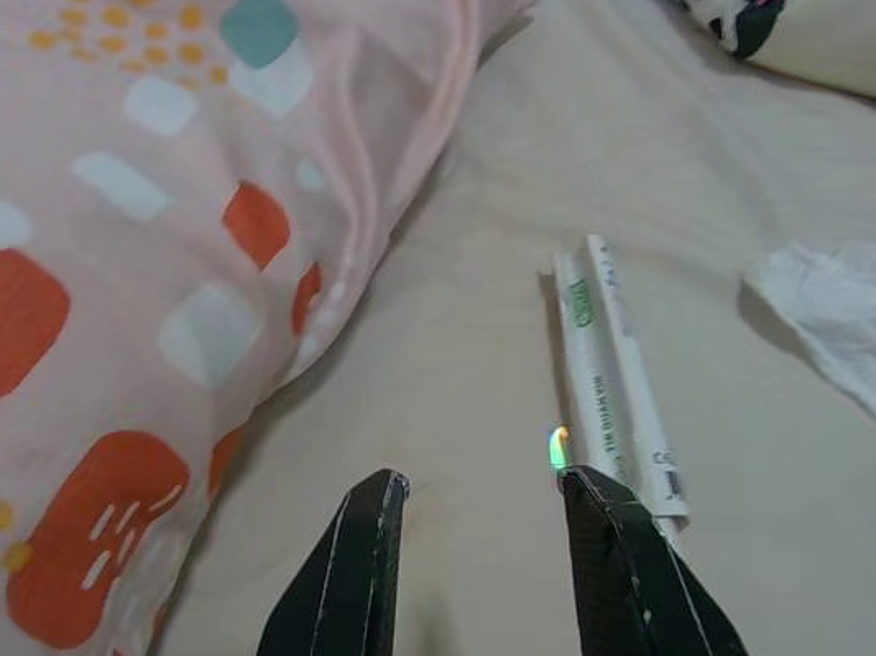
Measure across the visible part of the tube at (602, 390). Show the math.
Actual size ≈ 3.1 cm
Edge pixels: (567, 402), (648, 376)
Size in pixels = √((648 - 567)² + (402 - 376)²) = 85 px
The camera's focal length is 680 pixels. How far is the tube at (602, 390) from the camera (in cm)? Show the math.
Depth = focal length × actual size / size in pixels = 680 × 3.1 / 85 = 24.8 cm
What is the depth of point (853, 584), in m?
0.22
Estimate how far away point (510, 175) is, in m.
0.35
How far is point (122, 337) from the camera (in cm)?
14.9
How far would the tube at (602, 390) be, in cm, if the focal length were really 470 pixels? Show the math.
Depth = focal length × actual size / size in pixels = 470 × 3.1 / 85 = 17.1 cm
